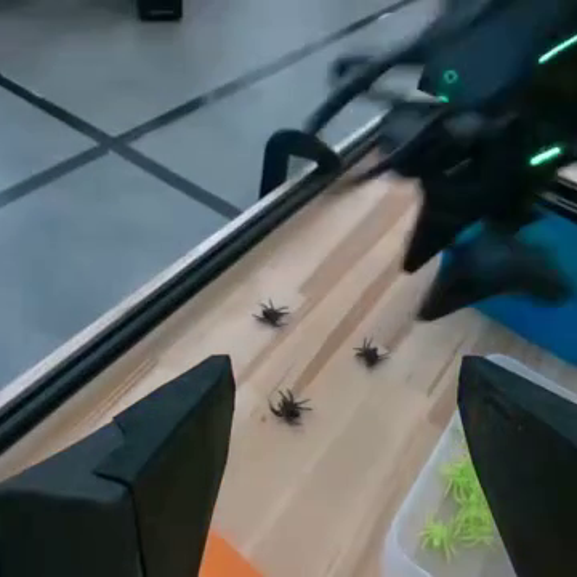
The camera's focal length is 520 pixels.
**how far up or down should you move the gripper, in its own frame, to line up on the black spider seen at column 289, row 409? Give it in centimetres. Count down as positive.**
17.8

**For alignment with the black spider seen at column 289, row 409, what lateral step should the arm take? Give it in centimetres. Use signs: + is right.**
-2.4

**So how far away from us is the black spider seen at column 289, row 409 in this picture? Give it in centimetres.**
42.2

